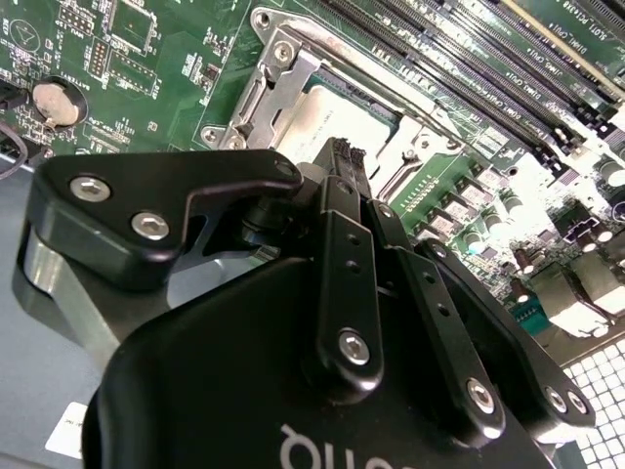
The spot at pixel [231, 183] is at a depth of 99 mm.
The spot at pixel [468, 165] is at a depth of 179 mm.
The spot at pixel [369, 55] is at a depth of 152 mm.
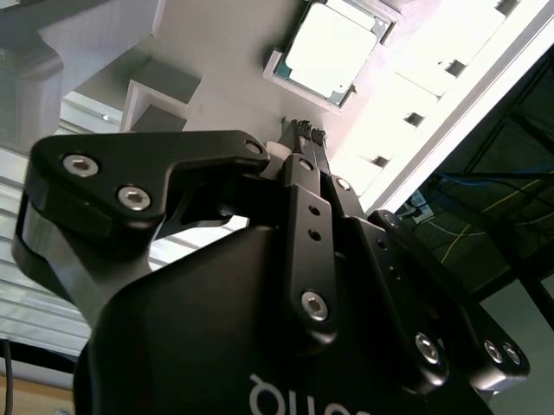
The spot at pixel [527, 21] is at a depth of 201 mm.
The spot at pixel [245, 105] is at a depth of 234 mm.
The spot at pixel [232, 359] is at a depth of 61 mm.
